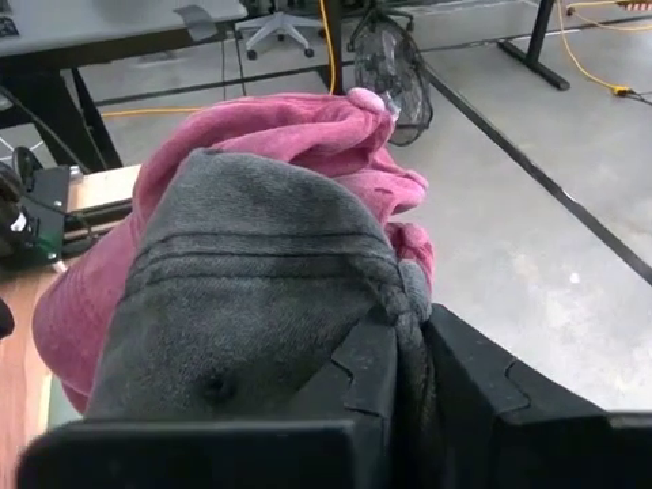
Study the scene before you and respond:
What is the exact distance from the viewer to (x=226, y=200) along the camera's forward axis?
0.377 feet

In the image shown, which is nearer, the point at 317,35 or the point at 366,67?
the point at 366,67

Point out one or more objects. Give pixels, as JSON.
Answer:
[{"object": "pink hat", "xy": [296, 129]}]

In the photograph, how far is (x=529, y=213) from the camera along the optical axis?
1840 millimetres

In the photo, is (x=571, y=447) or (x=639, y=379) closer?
(x=571, y=447)

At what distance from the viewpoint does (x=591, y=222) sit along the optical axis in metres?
1.777

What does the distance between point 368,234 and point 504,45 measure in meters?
3.547

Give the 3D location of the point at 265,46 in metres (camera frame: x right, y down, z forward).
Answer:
(-0.422, -1.407, 3.182)

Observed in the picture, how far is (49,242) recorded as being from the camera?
0.587 metres

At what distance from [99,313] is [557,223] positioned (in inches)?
75.38

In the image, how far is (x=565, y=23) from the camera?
336.7 cm

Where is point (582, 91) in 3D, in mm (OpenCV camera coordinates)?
(1600, -958, 2583)

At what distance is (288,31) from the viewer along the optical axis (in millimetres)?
3125

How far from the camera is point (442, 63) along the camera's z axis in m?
2.949

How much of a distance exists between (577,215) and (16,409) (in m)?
1.978

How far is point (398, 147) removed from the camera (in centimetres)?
225.9

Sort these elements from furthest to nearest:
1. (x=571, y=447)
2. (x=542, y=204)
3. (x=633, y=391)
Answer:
(x=542, y=204) → (x=633, y=391) → (x=571, y=447)

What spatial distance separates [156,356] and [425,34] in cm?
360.5
